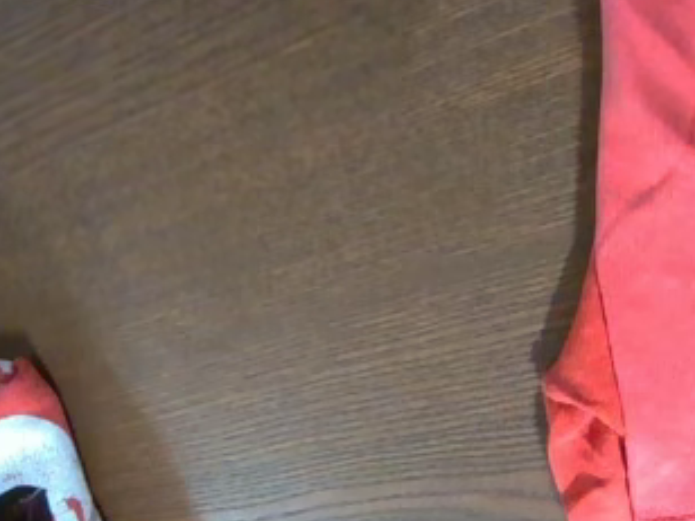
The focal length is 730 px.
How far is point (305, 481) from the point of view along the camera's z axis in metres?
0.26

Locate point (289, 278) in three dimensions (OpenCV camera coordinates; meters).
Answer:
(-0.018, 0.006, 0.243)

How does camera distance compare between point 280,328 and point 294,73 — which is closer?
point 294,73

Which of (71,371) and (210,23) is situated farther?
(71,371)

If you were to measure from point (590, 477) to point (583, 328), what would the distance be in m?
0.05

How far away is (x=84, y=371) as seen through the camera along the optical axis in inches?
11.19

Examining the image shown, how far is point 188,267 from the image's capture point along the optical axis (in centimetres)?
25.6

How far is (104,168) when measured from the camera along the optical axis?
25.8 cm

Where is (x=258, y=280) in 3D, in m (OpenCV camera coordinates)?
(-0.029, 0.007, 0.248)

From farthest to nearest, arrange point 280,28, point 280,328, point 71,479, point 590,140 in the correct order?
point 71,479 → point 280,328 → point 280,28 → point 590,140

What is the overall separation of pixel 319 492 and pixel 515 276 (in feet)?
0.35

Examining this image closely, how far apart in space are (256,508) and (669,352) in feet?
0.52

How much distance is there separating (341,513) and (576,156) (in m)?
0.15

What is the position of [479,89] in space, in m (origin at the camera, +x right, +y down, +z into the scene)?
(0.038, -0.049, 0.206)

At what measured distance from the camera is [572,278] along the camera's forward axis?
0.21 meters

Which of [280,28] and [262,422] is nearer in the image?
[280,28]

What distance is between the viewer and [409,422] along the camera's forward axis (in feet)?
0.79

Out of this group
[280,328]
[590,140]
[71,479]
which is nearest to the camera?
[590,140]

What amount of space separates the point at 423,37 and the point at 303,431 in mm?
137

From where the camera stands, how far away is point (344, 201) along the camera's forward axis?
23.0cm

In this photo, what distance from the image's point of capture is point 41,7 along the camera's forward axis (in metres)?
0.25

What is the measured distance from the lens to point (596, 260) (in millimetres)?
197

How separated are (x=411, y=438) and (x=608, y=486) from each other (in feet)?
0.21
